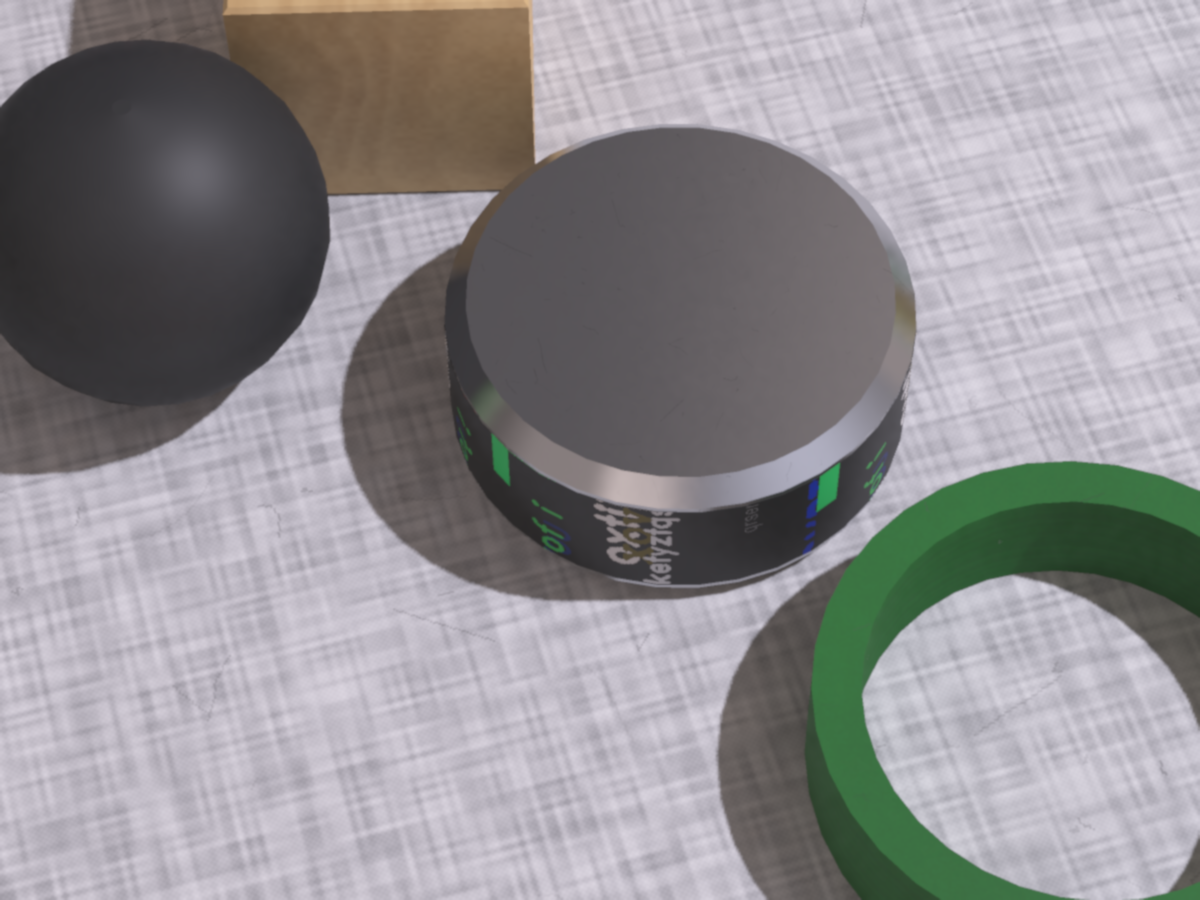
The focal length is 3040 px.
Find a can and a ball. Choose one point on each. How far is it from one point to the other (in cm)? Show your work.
Can: at (679, 354), depth ≈ 53.7 cm
Ball: at (155, 222), depth ≈ 52.3 cm
Gap across the image ≈ 9.3 cm
Depth gap = 53.7 - 52.3 = 1.4 cm
Distance = sqrt(gap across the image^2 + depth gap^2) = sqrt(9.3^2 + 1.4^2) = 9.4 cm
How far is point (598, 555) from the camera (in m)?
0.543
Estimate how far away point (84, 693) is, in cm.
54.1
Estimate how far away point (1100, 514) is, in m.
0.536
